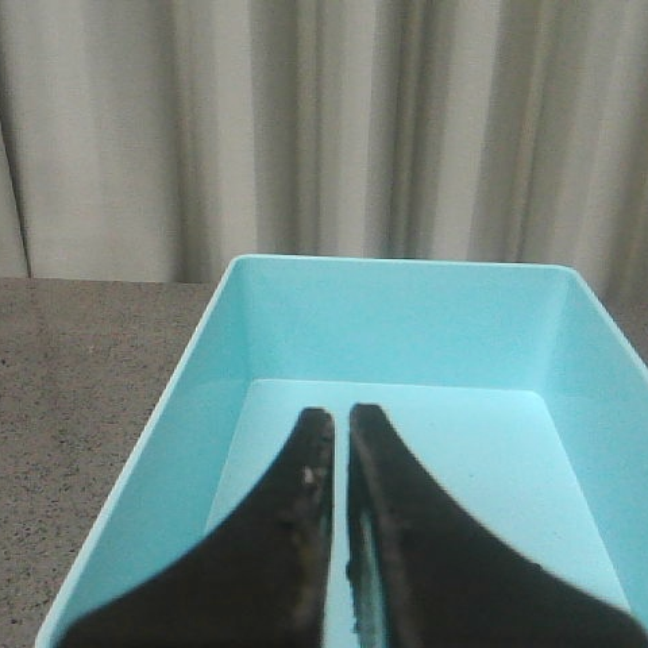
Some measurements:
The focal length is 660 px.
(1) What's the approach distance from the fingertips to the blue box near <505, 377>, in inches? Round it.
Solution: 13 inches
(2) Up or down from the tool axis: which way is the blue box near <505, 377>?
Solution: down
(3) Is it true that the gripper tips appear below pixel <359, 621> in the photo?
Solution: no
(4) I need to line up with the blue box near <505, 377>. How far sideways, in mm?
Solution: 128 millimeters right
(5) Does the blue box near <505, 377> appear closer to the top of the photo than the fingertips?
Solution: yes
